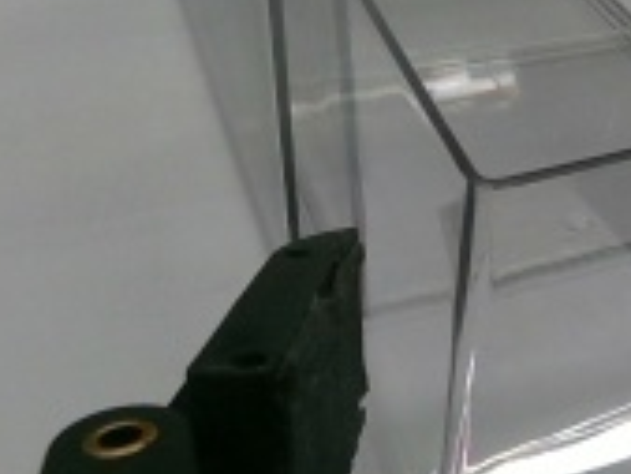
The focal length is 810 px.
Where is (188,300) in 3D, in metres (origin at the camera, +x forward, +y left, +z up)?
(0.204, 0.029, -0.015)

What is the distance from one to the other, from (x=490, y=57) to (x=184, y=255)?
123 millimetres

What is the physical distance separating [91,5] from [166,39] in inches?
1.35

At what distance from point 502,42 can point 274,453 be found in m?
0.23

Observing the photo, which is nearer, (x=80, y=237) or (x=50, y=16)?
(x=80, y=237)

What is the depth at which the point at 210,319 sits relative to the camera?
19.9 cm

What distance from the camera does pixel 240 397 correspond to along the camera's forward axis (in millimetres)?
72

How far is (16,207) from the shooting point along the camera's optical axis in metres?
0.23

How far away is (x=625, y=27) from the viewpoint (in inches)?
10.71

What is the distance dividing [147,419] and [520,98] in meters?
0.20

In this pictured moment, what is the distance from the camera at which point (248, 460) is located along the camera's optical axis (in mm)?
73

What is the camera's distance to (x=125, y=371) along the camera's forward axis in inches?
7.50

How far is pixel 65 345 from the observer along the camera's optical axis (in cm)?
19.6

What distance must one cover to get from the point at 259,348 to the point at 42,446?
0.389ft

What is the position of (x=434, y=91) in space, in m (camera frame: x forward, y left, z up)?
(0.256, -0.038, 0.046)

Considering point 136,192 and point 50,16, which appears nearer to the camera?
point 136,192

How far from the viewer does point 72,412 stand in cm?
18.4

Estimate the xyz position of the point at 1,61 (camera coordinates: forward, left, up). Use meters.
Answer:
(0.276, 0.095, 0.055)

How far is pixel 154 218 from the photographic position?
22.4 cm

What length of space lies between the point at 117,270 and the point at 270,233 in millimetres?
38
